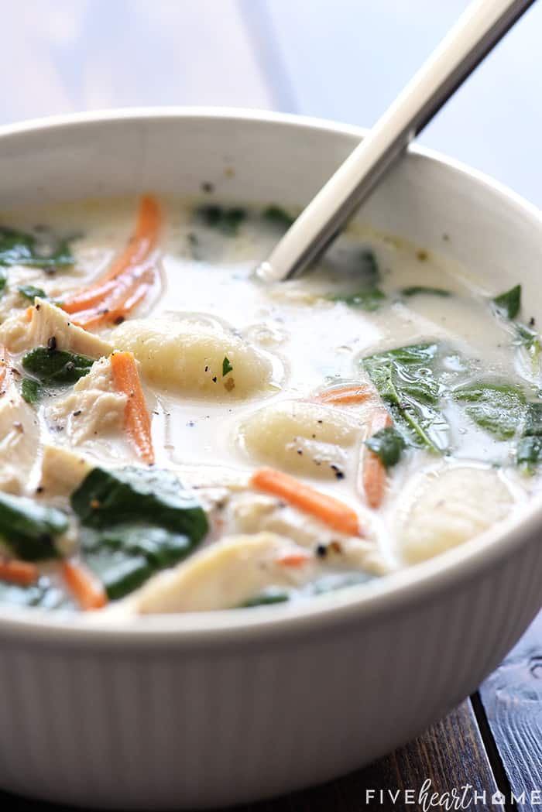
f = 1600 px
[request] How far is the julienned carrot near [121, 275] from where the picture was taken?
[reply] 32.3cm
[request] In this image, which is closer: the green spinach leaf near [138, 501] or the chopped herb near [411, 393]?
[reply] The green spinach leaf
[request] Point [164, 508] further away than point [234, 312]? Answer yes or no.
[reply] No
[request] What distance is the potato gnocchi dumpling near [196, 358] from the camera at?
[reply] 29.1cm
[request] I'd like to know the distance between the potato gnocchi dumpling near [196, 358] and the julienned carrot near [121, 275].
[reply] 4.1cm
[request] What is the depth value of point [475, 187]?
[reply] 32.3cm
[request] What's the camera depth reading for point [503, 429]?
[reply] 28.4cm
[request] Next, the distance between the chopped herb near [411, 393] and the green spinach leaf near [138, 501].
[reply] 6.3cm
